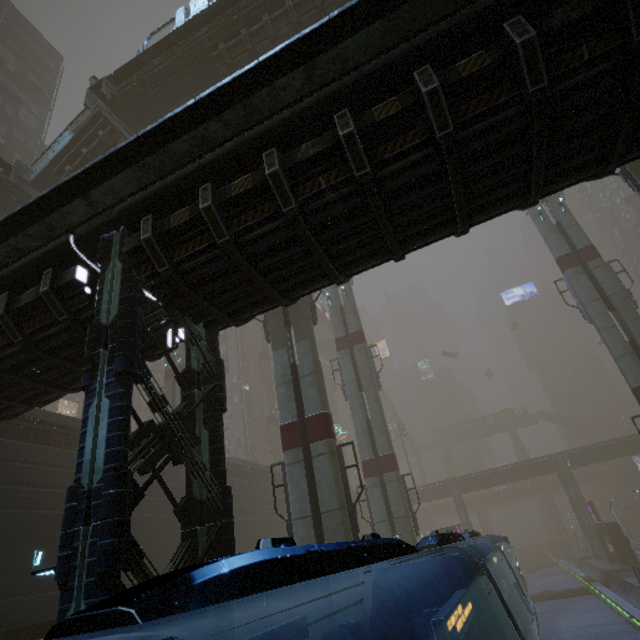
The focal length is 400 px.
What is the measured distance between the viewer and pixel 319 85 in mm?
7162

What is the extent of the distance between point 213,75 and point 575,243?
23702 millimetres

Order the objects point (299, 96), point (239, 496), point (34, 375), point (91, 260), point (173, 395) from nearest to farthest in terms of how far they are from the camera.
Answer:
point (299, 96) → point (91, 260) → point (34, 375) → point (239, 496) → point (173, 395)

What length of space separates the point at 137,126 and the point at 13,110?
845 inches

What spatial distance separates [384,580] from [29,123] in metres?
50.9

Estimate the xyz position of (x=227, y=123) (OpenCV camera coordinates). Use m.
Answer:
(-1.67, -3.50, 7.45)

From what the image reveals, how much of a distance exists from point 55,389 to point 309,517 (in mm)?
9194

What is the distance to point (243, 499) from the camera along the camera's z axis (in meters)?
30.2

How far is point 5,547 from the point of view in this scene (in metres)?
15.5

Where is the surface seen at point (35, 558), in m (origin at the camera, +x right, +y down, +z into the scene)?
(-11.87, 10.01, 16.17)

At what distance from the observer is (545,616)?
1087 inches

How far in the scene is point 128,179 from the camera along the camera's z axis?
317 inches

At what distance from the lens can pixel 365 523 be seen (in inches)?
2087

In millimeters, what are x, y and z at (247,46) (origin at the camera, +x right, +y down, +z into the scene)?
(-3657, -13631, 21006)

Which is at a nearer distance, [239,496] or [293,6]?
[293,6]

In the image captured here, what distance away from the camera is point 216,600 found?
212 centimetres

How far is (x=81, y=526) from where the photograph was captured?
18.8 ft

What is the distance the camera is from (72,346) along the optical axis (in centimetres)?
902

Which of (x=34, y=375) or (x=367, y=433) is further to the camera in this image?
(x=367, y=433)

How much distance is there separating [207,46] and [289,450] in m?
20.8

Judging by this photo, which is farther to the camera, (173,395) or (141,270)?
(173,395)

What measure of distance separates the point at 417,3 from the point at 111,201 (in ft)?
21.5

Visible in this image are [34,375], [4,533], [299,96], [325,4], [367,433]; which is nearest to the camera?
[299,96]
